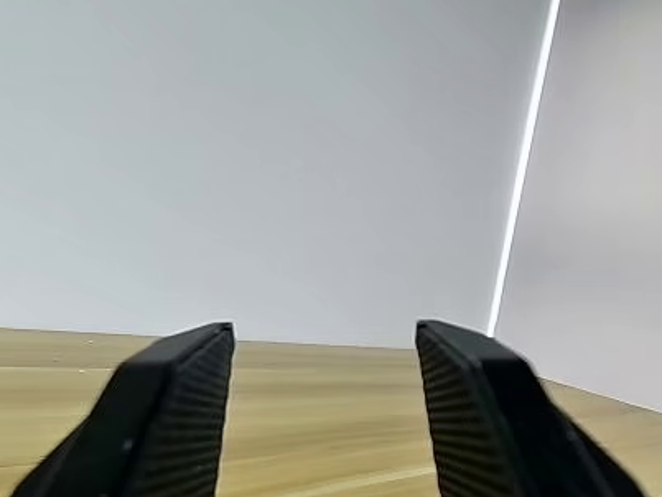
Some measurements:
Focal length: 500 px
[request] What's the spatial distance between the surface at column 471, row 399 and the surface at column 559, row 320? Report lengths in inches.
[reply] Estimated: 39.0 in.
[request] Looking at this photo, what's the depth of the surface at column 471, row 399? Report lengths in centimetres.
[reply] I'd estimate 6.8 cm.
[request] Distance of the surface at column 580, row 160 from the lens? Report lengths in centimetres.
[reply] Roughly 97.7 cm from the viewpoint.
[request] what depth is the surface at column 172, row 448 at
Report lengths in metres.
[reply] Around 0.065 m.
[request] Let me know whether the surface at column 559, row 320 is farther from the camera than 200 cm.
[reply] no
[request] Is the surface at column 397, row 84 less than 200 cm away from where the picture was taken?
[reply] yes
